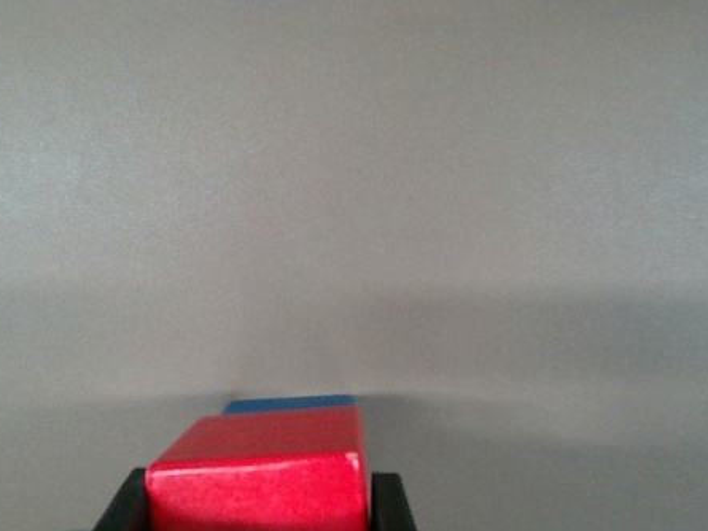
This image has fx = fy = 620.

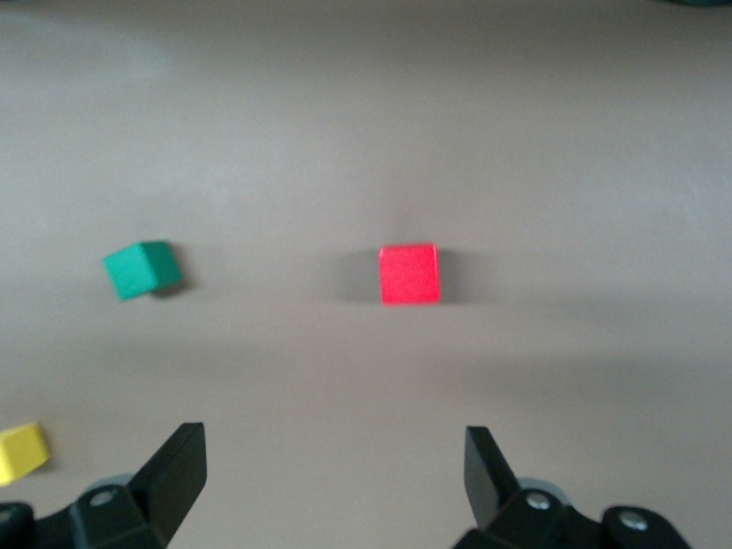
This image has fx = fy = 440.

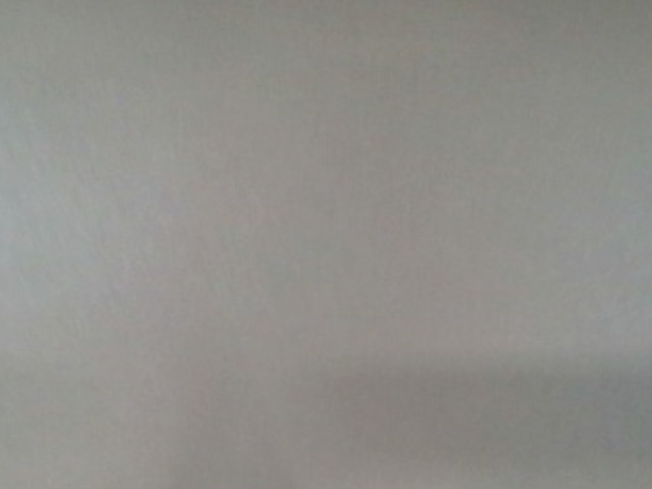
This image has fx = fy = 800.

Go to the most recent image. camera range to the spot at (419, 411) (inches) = 9.7
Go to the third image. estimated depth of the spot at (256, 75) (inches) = 9.9
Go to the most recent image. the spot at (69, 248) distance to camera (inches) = 9.7
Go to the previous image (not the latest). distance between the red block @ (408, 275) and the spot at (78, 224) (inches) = 15.3
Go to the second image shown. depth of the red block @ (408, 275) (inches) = 16.4
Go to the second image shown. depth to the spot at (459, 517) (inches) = 19.5
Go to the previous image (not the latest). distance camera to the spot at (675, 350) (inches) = 17.6
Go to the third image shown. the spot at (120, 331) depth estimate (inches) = 9.7
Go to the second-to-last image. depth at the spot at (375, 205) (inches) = 18.3
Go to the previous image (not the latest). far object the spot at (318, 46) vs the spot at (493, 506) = spot at (318, 46)
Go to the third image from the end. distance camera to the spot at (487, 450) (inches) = 9.2
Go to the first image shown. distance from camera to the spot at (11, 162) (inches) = 8.8
